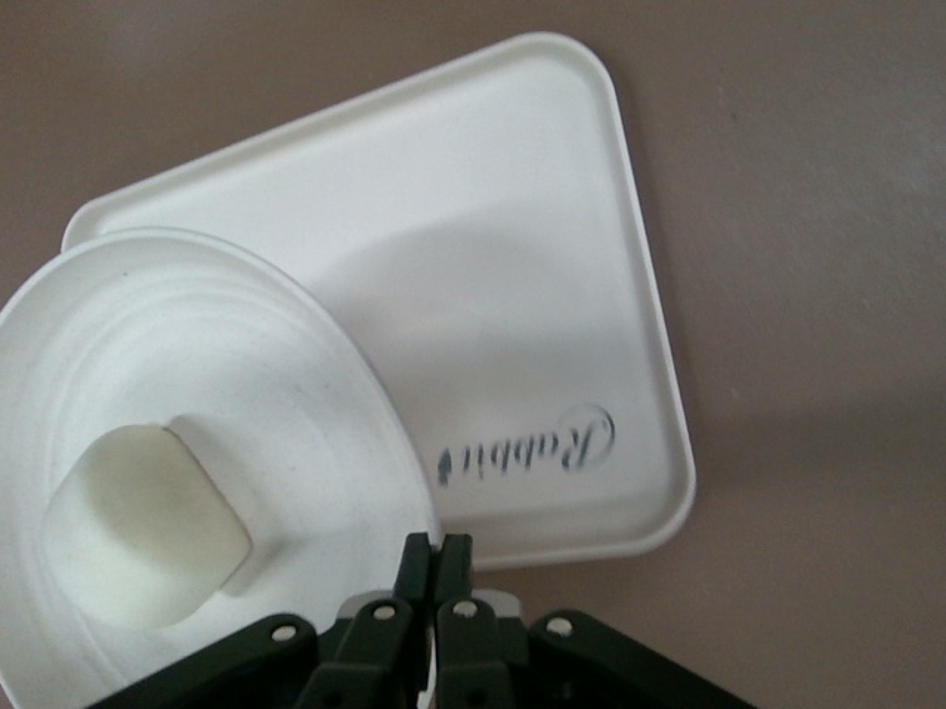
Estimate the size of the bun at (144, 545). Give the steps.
True size ≈ 6.0 cm
Edges: (80, 460), (194, 612)
Size in pixels = √((194 − 80)² + (612 − 460)²) = 190 px
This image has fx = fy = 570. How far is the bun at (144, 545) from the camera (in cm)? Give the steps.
Distance = focal length × true size ÷ size in pixels = 570 × 6.0 ÷ 190 = 18.0 cm
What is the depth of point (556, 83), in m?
0.240
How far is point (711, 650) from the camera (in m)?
0.250
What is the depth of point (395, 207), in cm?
26.4
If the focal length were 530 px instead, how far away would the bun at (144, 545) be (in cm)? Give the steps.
Distance = focal length × true size ÷ size in pixels = 530 × 6.0 ÷ 190 = 16.7 cm
